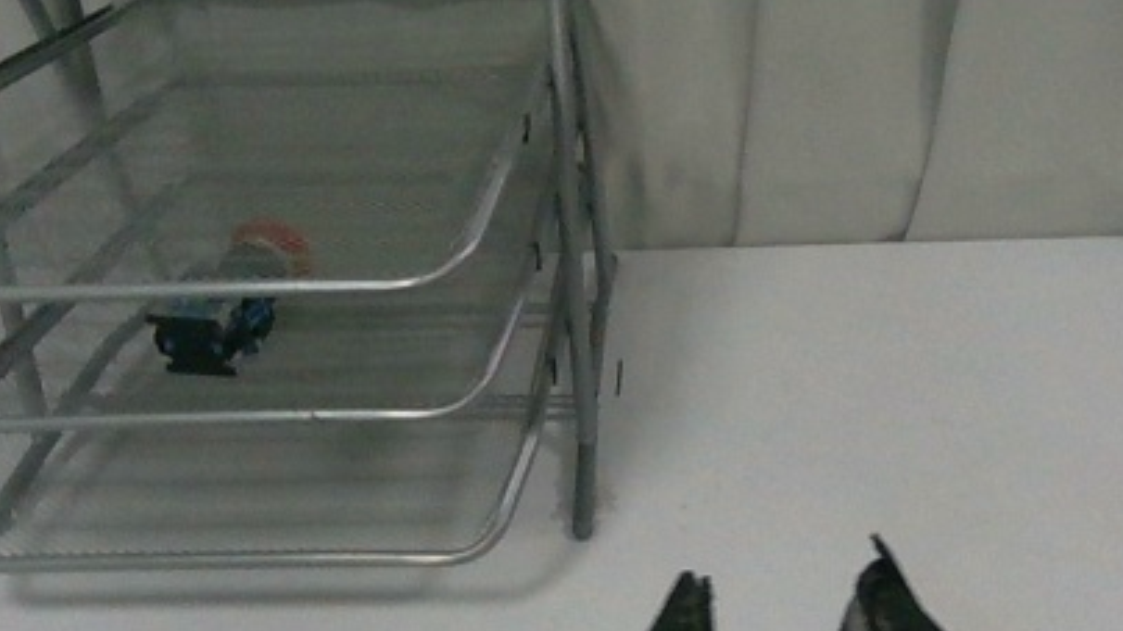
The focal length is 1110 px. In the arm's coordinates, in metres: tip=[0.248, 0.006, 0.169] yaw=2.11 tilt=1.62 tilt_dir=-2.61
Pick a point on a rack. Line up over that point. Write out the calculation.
Rack: pixel (462, 251)
Where the gripper would land: below the picture
Gap right in the picture ≈ -0.072 m
Gap up in the picture ≈ 0.274 m
Picture right, in the arm's axes = (cos(yaw), sin(yaw)) = (cos(2.11), sin(2.11)) = (-0.513, 0.858)
Picture up, in the arm's axes = (-sin(yaw), cos(yaw)) = (-0.858, -0.513)
Move = gap right * picture right + gap up * picture up = -0.072 * (-0.513, 0.858) + 0.274 * (-0.858, -0.513) = (-0.198, -0.202) m
Goal = tip + move = (0.248, 0.006) + (-0.198, -0.202) = (0.050, -0.196) m
Length of the move = sqrt((-0.198)^2 + (-0.202)^2) = 0.283 m
Lined up to begin with (within 0.02 m)? 0.283 >= 0.02, so no
